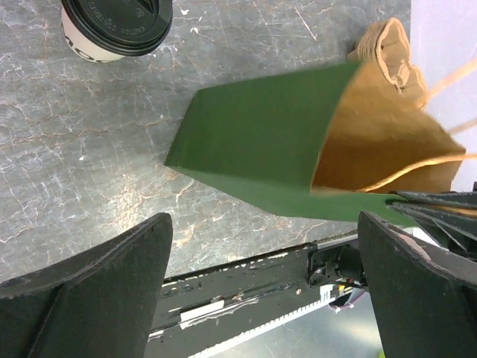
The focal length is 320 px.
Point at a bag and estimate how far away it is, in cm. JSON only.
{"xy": [291, 139], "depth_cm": 26.3}
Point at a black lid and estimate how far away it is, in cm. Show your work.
Position in the image: (124, 25)
Endpoints: (77, 27), (169, 27)
Apparent span = 169 - 77 = 92 px
True span: about 7.3 cm
Depth = focal length * true span / apparent span = 320 * 7.3 / 92 = 25.4 cm
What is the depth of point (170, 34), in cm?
41.0
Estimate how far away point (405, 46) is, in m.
0.623
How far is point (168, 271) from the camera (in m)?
0.431
